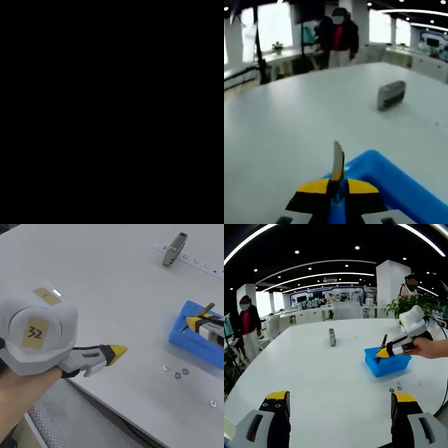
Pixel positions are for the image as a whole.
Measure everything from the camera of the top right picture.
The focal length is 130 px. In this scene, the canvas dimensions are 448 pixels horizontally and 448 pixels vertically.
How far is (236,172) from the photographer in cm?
18.5

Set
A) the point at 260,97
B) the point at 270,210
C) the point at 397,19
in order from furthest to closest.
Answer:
1. the point at 397,19
2. the point at 260,97
3. the point at 270,210

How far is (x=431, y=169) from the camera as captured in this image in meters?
0.182

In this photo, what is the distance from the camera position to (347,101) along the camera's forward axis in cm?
41.5

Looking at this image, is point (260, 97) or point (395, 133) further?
point (260, 97)

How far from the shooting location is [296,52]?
7.340 feet

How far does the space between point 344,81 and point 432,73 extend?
2.202 metres

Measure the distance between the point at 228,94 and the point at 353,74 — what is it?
138.82 inches

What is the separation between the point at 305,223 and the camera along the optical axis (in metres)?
0.047

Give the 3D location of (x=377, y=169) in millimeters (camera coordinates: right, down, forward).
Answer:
(58, 80, 164)

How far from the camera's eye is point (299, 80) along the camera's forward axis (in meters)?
0.634

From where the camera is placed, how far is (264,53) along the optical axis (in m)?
3.008

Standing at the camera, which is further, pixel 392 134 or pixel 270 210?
pixel 392 134

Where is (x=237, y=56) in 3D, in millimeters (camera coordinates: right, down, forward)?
(-2701, -1517, 2655)

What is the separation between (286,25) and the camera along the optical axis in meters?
3.101

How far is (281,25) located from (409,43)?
5.284 m

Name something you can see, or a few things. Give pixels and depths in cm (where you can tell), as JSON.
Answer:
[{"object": "tweezers", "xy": [336, 164]}, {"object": "container", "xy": [403, 194], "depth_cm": 13.0}]

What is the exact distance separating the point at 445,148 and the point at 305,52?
2117 millimetres
